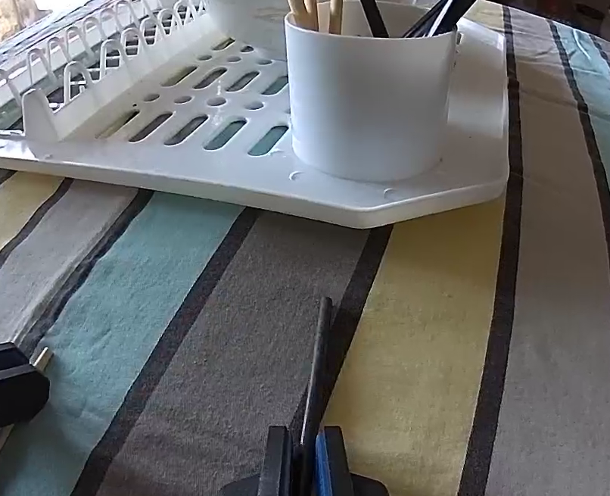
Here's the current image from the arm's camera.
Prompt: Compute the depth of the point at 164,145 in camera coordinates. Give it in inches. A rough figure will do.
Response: The camera is 8 in from the point at 164,145.

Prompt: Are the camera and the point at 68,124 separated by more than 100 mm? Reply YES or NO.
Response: YES

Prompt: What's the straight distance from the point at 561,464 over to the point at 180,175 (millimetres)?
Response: roughly 173 mm

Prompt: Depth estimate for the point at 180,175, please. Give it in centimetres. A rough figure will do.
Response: Estimated at 18 cm.

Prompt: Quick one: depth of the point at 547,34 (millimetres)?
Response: Depth: 387 mm.

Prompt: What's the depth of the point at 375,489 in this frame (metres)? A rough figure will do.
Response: It's roughly 0.09 m from the lens.

